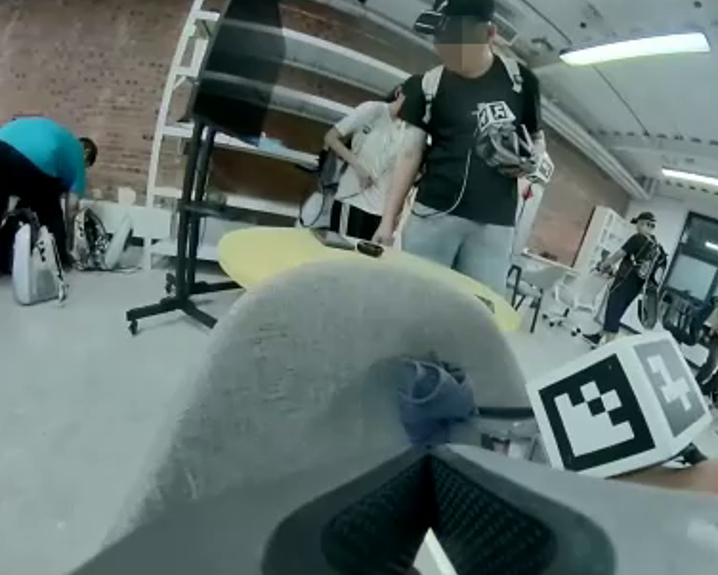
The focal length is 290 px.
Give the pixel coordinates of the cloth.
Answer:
[432,396]

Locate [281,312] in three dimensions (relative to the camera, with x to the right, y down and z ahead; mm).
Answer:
(-55, 17, 208)

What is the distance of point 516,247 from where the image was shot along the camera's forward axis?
266.9 centimetres

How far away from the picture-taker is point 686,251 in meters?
2.757

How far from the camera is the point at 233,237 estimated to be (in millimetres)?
505

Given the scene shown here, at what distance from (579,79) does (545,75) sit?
0.364 metres

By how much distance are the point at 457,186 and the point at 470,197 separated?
0.198 ft

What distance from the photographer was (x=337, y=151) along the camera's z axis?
1415 mm

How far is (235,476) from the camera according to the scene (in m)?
0.184

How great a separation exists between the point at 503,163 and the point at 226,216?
1.200 m

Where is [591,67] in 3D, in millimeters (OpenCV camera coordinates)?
(2019, -2147, 1796)

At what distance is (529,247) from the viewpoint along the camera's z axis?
11.115ft

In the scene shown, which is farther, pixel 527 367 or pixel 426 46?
pixel 426 46

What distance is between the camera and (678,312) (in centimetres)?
265.2

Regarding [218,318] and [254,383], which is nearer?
[254,383]

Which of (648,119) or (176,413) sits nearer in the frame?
(176,413)

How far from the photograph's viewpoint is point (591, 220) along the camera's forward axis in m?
3.484

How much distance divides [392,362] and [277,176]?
252.2 cm
